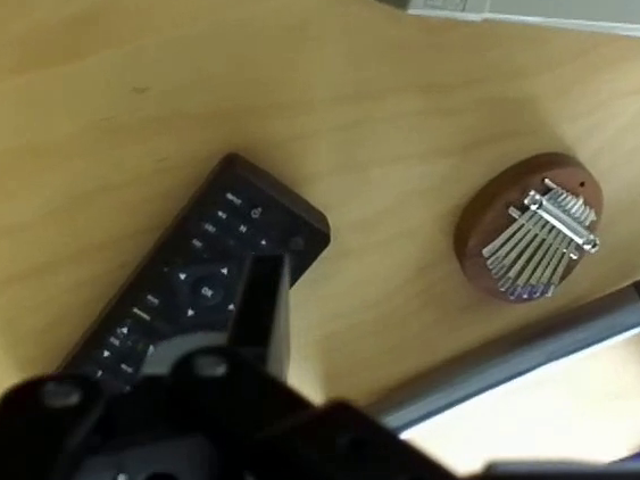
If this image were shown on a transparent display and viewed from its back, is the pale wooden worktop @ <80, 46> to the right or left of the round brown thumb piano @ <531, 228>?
right
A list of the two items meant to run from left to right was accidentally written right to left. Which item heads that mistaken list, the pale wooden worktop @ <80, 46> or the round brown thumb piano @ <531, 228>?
the round brown thumb piano
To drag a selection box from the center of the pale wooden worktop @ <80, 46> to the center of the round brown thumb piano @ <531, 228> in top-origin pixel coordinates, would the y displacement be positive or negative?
positive
